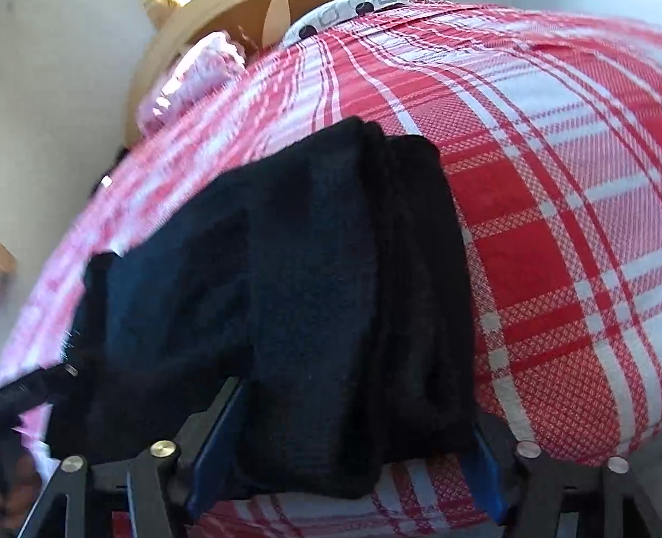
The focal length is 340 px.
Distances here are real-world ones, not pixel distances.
### How far does the spot at (428,28) sit from the spot at (497,164)?
The spot at (497,164) and the spot at (428,28) sit about 630 mm from each other.

### Say which is more distant from the camera: the spot at (372,285) or the spot at (205,100).
Of the spot at (372,285) and the spot at (205,100), the more remote from the camera is the spot at (205,100).

### Let me know whether the spot at (261,433) is farther from the camera than 60 mm.
yes

### Estimate the real-world distance between the spot at (288,234) and the spot at (497,92).
Taking depth into account, the spot at (288,234) and the spot at (497,92) are 163 mm apart.

### whether the spot at (288,234) is farther from the viewer than the spot at (497,164)
no

### Check which of the spot at (428,28) and the spot at (497,92) is farther from the camera.
Of the spot at (428,28) and the spot at (497,92), the one farther from the camera is the spot at (428,28).

### How distant is the spot at (261,433) from the spot at (372,285)?
The real-world distance between the spot at (372,285) and the spot at (261,433) is approximately 58 mm.

